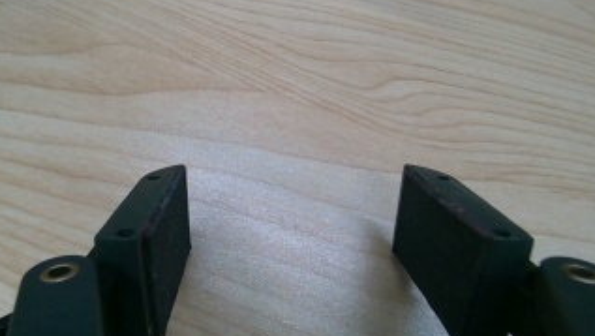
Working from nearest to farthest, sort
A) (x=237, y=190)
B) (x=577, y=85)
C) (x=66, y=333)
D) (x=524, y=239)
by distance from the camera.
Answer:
(x=66, y=333), (x=524, y=239), (x=237, y=190), (x=577, y=85)

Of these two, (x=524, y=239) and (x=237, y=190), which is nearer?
(x=524, y=239)

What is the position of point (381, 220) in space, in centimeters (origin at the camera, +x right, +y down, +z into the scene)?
(2.4, 1.5, 12.0)

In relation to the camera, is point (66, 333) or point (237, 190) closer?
point (66, 333)

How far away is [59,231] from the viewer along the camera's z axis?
0.106m

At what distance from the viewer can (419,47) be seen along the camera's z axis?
0.157 meters

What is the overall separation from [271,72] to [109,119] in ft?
0.185

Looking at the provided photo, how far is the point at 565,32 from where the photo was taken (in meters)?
0.170

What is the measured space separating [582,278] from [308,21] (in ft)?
0.404

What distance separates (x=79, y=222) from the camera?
10.8 centimetres

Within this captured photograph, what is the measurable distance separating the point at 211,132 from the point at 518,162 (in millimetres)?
99

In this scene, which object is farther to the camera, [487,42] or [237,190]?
[487,42]

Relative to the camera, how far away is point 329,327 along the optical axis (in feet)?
0.338

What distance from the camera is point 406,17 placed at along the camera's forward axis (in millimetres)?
165

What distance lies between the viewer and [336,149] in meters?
0.131

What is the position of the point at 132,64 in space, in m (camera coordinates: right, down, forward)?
(-0.058, -0.036, 0.138)

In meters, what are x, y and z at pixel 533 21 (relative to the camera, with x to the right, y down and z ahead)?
(0.093, -0.058, 0.171)

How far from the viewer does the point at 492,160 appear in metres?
0.136

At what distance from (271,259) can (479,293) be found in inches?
2.13

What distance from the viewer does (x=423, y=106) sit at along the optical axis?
14.4cm

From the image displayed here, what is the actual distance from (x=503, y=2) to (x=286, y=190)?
126mm

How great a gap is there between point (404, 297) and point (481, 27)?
0.113 m

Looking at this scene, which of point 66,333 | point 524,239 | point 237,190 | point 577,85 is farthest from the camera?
point 577,85
